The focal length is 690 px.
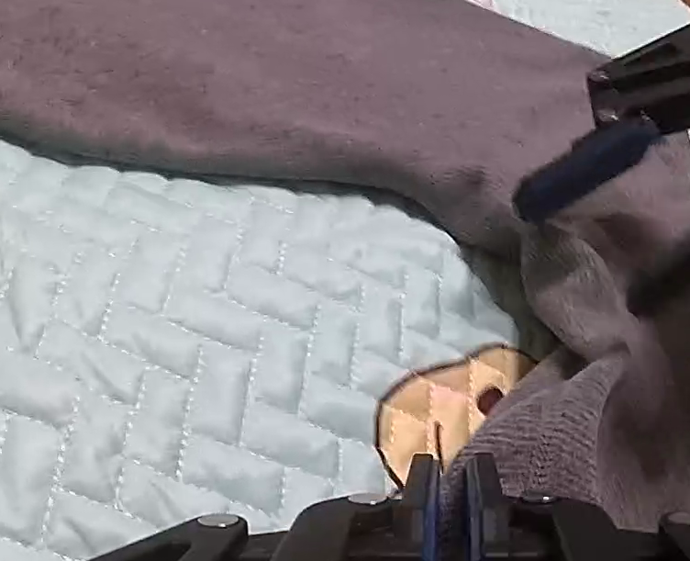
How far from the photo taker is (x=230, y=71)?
0.259m

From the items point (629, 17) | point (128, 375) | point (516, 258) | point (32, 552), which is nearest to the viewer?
point (32, 552)

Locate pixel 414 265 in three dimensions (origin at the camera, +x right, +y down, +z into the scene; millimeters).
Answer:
(25, -5, 253)

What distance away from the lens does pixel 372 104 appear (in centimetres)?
28.9

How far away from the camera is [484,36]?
399 millimetres

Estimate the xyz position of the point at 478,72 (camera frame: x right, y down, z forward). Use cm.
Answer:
(7.2, -11.6, 36.3)

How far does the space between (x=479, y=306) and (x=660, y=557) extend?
0.175 metres

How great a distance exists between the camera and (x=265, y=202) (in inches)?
9.33

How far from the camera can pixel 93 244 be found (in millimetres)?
194

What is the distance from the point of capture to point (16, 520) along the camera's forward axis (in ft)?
0.458

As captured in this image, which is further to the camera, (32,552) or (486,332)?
(486,332)

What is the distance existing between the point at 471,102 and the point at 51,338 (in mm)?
243

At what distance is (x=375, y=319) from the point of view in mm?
228

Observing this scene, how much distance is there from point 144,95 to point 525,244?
0.504ft

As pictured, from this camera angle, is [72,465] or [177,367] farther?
[177,367]

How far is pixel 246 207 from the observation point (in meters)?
0.231

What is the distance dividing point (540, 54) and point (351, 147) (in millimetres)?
228

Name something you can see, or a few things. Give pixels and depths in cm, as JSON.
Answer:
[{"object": "teal quilted bedspread", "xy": [5, 306], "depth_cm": 17.0}, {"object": "grey knit garment", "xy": [116, 49], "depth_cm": 23.6}]
